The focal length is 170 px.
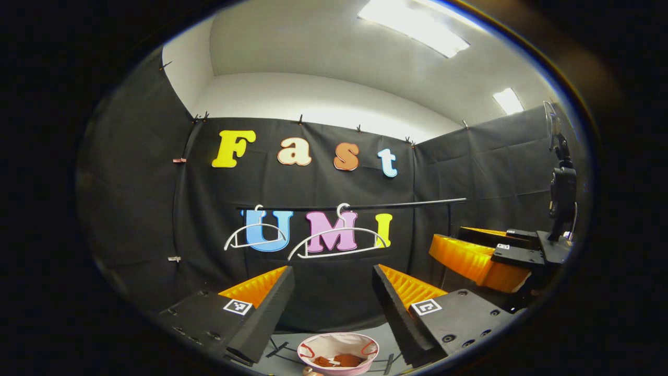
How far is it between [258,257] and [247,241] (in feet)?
0.434

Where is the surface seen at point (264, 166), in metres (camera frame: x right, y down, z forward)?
(-0.447, -0.180, 1.014)

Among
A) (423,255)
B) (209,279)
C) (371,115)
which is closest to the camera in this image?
(209,279)

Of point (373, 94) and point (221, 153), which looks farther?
point (373, 94)

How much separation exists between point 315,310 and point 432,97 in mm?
3246

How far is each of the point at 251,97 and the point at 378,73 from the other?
67.06 inches

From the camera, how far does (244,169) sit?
964 mm

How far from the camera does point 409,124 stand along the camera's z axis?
1895 mm

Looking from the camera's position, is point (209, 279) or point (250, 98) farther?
point (250, 98)

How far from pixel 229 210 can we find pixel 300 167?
0.561 meters

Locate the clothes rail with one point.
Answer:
(355, 207)

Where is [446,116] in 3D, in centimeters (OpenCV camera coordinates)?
(203.2, -151.6, 219.8)

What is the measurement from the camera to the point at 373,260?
3.413 ft

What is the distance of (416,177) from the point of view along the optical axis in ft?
3.766

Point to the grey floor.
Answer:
(383, 334)

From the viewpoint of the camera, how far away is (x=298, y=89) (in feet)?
5.484

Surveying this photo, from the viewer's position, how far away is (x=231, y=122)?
1.000 metres

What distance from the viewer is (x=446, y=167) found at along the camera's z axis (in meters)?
1.043

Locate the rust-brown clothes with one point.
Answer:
(353,361)

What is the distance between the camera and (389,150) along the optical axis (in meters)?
1.318
